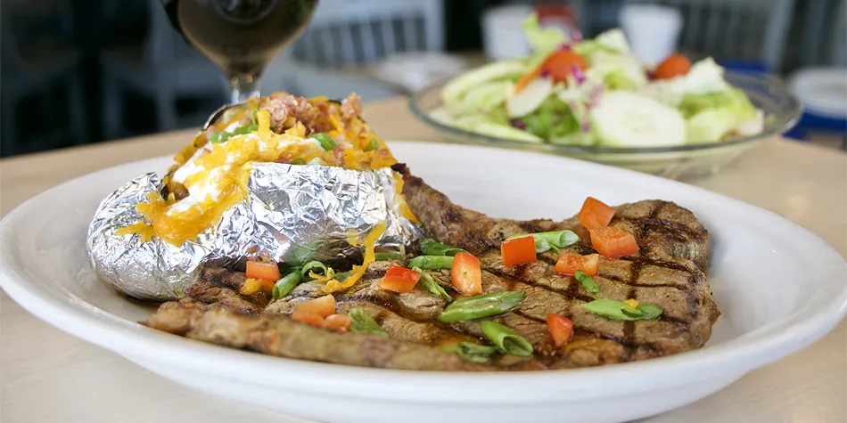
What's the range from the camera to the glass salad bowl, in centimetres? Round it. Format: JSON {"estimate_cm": 57}
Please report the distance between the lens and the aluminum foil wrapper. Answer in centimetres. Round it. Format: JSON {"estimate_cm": 46}
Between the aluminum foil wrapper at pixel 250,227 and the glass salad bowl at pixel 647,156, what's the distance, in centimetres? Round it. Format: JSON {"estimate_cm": 21}
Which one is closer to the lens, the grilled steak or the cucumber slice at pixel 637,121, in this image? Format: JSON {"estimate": "grilled steak"}
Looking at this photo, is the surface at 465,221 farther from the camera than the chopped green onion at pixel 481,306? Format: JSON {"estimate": true}
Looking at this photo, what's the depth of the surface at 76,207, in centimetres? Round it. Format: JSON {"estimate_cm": 50}
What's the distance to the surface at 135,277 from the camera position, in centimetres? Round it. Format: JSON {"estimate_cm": 45}
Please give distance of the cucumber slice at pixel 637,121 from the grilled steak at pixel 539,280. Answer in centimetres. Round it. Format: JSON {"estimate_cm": 23}
